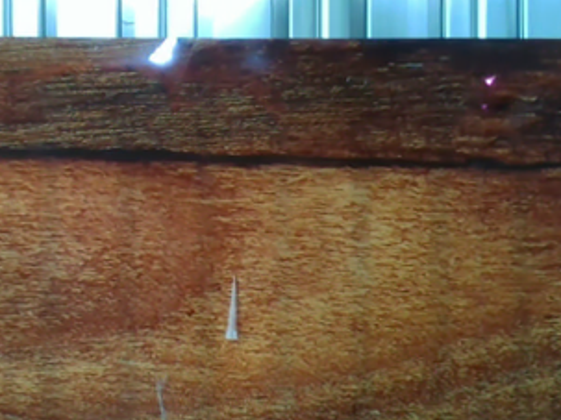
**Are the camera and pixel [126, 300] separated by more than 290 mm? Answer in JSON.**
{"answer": true}

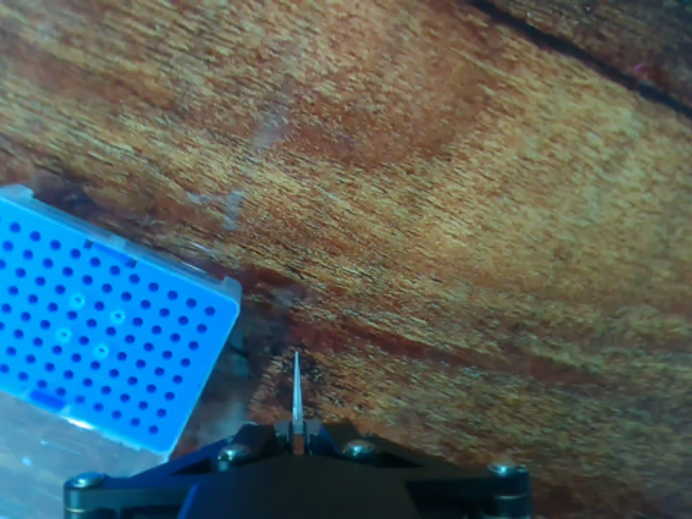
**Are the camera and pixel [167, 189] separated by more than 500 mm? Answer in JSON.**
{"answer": false}

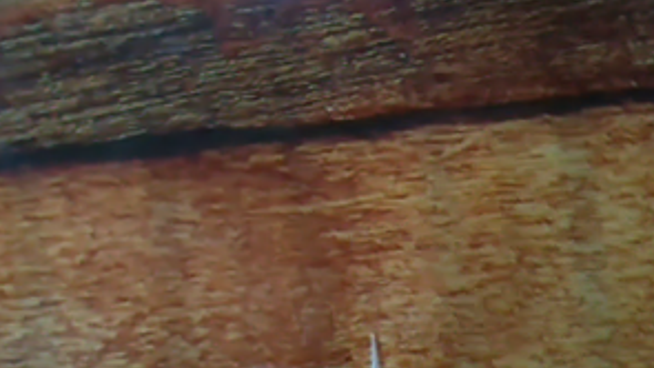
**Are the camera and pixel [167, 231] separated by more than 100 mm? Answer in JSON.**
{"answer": true}

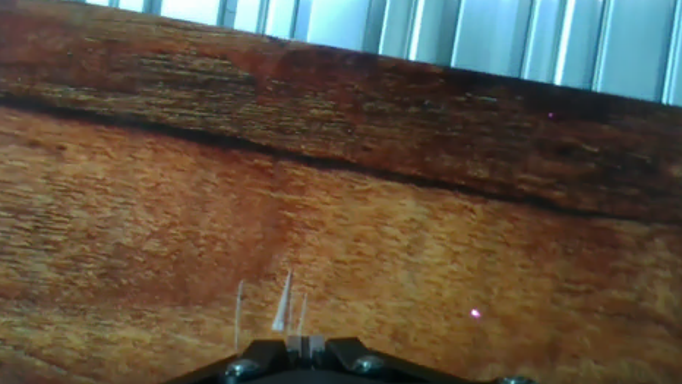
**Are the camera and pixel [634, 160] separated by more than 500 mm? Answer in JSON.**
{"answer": false}

